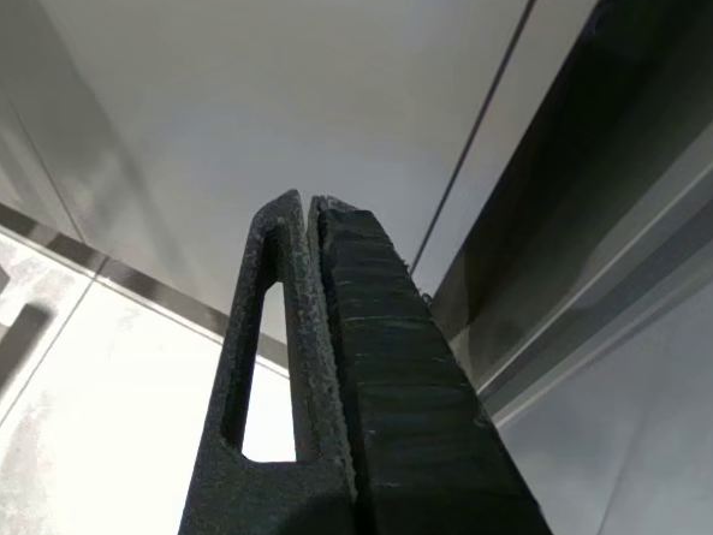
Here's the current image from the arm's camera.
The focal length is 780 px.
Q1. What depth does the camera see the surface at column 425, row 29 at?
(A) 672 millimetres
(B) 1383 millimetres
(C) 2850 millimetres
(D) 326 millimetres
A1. (D)

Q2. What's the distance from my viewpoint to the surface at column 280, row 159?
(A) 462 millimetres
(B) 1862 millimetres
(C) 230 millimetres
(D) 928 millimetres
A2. (A)

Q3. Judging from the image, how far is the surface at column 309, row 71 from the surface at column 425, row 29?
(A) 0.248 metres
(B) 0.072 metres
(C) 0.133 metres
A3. (B)

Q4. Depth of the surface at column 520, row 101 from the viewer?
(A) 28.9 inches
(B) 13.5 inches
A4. (B)

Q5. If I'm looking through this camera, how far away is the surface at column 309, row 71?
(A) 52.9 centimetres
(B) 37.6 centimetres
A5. (B)

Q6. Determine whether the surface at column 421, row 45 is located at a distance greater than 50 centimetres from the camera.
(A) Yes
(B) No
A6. (B)

